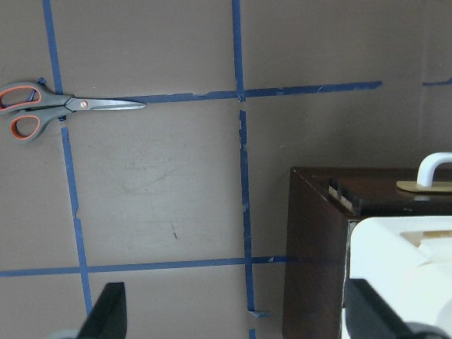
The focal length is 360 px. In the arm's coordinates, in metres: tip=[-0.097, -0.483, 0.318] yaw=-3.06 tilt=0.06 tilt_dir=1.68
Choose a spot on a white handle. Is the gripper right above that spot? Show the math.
White handle: at (437, 159)
Spot straight below the gripper: (215, 161)
Offset right in the picture ≈ 0.221 m
Offset up in the picture ≈ 0.018 m
Picture right, in the arm's axes = (cos(yaw), sin(yaw)) = (cos(-3.06), sin(-3.06)) = (-0.997, -0.082)
Picture up, in the arm's axes = (-sin(yaw), cos(yaw)) = (0.082, -0.997)
Move = offset right · picture right + offset up · picture up = 0.221 · (-0.997, -0.082) + 0.018 · (0.082, -0.997) = (-0.219, -0.036) m
Goal = tip + move = (-0.097, -0.483) + (-0.219, -0.036) = (-0.316, -0.519) m
Length of the move = √((-0.219)² + (-0.036)²) = 0.222 m
Lined up (within 0.02 m)? 0.222 ≥ 0.02, so no
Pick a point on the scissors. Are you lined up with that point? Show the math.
Scissors: at (43, 105)
Spot straight below the gripper: (215, 161)
Offset right in the picture ≈ -0.224 m
Offset up in the picture ≈ 0.082 m
Picture right, in the arm's axes = (cos(yaw), sin(yaw)) = (cos(-3.06), sin(-3.06)) = (-0.997, -0.082)
Picture up, in the arm's axes = (-sin(yaw), cos(yaw)) = (0.082, -0.997)
Move = offset right · picture right + offset up · picture up = -0.224 · (-0.997, -0.082) + 0.082 · (0.082, -0.997) = (0.230, -0.063) m
Goal = tip + move = (-0.097, -0.483) + (0.230, -0.063) = (0.133, -0.546) m
Length of the move = √(0.230² + (-0.063)²) = 0.238 m
Lined up (within 0.02 m)? 0.238 ≥ 0.02, so no
